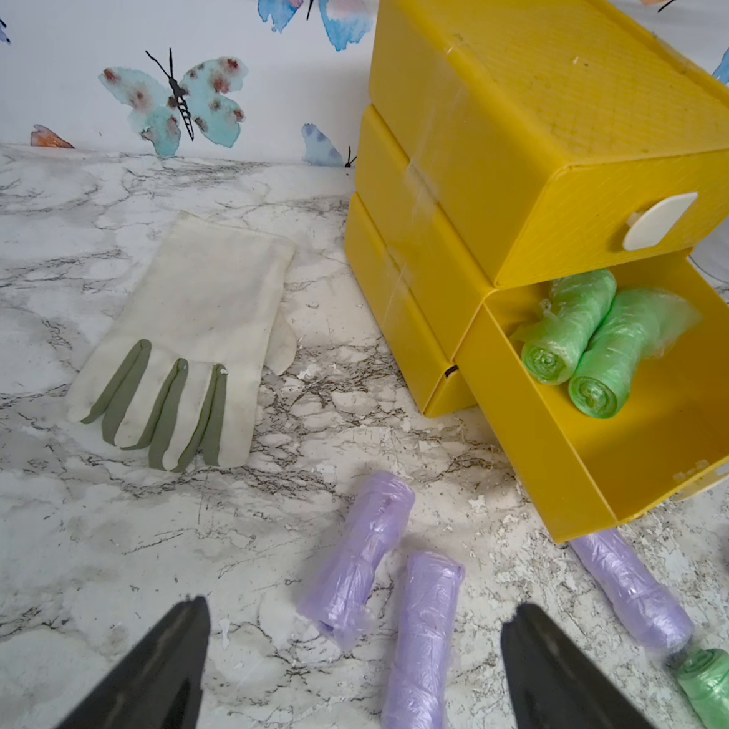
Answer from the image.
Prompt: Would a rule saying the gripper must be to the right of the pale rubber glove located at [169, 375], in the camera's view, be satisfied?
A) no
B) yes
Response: B

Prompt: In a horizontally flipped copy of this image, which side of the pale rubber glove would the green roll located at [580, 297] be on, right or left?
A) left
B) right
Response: A

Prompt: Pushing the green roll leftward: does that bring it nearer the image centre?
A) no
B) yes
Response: B

